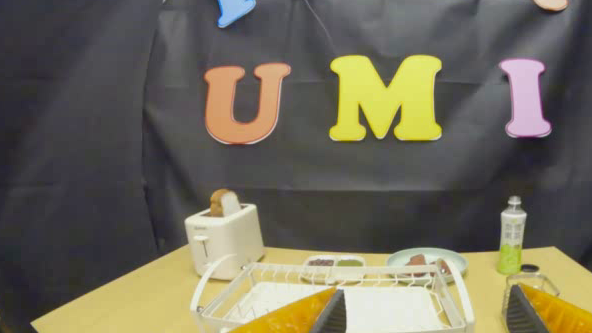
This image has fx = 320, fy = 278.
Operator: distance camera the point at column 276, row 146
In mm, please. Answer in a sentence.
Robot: The depth is 1019 mm.
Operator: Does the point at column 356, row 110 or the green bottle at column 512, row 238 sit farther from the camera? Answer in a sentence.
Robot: It's the point at column 356, row 110.
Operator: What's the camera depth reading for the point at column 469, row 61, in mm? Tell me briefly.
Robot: Somewhere near 852 mm.
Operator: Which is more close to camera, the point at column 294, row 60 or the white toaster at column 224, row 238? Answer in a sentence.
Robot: It looks like the white toaster at column 224, row 238 is nearer.
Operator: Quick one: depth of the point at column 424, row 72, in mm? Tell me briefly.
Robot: Somewhere near 892 mm.
